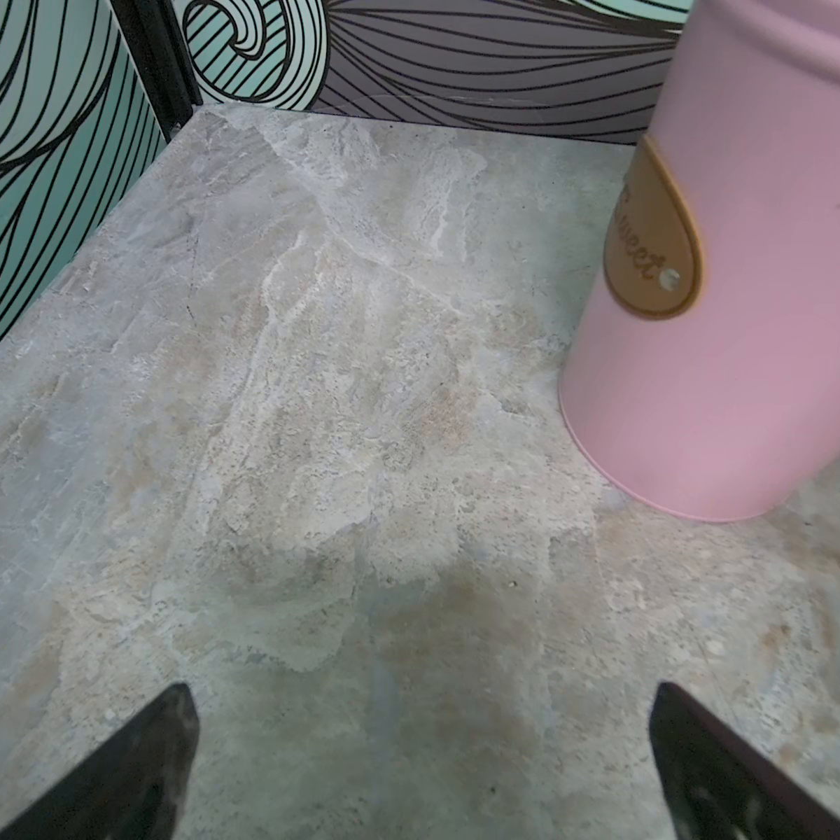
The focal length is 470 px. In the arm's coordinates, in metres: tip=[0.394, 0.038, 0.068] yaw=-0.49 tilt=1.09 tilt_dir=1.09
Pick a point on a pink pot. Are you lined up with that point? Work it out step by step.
Pink pot: pixel (815, 291)
Spot straight below the gripper: (426, 728)
Offset right in the image ≈ 0.088 m
Offset up in the image ≈ 0.069 m
Image right, in the arm's axes = (cos(yaw), sin(yaw)) = (cos(-0.49), sin(-0.49)) = (0.882, -0.471)
Image up, in the arm's axes = (-sin(yaw), cos(yaw)) = (0.471, 0.882)
Move = offset right × image right + offset up × image up = 0.088 × (0.882, -0.471) + 0.069 × (0.471, 0.882) = (0.110, 0.019) m
Target = tip + move = (0.394, 0.038) + (0.110, 0.019) = (0.504, 0.057) m
Distance to move = √(0.110² + 0.019²) = 0.112 m
Lined up (within 0.02 m)? 0.112 ≥ 0.02, so no
